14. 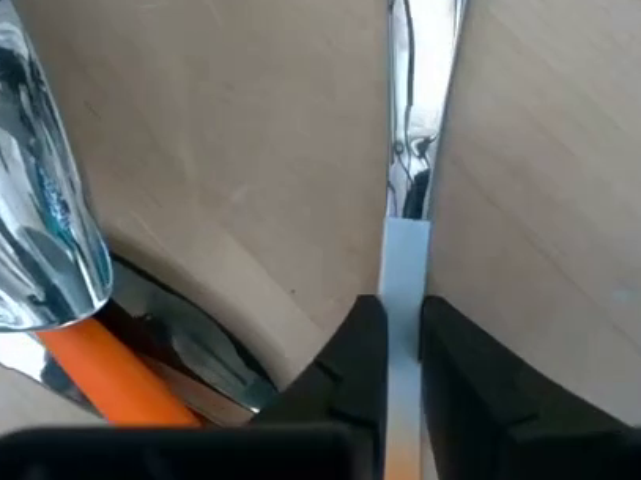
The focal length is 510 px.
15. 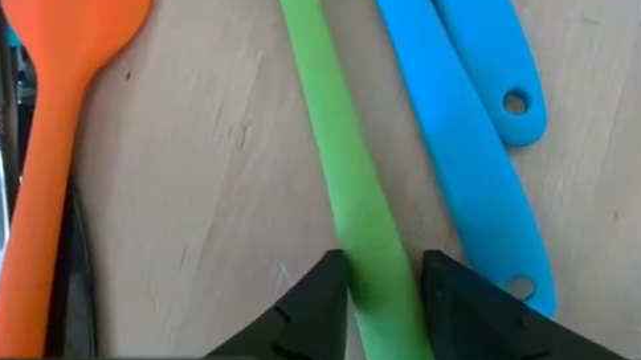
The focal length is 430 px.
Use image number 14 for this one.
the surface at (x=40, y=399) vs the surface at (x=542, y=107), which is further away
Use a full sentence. Between the surface at (x=40, y=399) and the surface at (x=542, y=107), the greater distance from the camera belongs to the surface at (x=40, y=399).
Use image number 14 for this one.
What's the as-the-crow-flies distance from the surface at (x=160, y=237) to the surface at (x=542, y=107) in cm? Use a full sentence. Going straight from the surface at (x=160, y=237) to the surface at (x=542, y=107) covers 7.0cm.
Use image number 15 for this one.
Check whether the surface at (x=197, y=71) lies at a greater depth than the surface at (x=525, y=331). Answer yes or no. yes
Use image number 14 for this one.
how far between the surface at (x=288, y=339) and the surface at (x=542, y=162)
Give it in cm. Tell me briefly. Straight-line distance, the surface at (x=288, y=339) to the surface at (x=542, y=162): 5.3cm.
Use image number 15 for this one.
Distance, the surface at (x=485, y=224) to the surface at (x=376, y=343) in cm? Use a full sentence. The actual distance between the surface at (x=485, y=224) and the surface at (x=376, y=343) is close to 4.0cm.
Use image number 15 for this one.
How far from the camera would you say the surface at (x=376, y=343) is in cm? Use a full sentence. Judging by eye, the surface at (x=376, y=343) is 10.3cm from the camera.
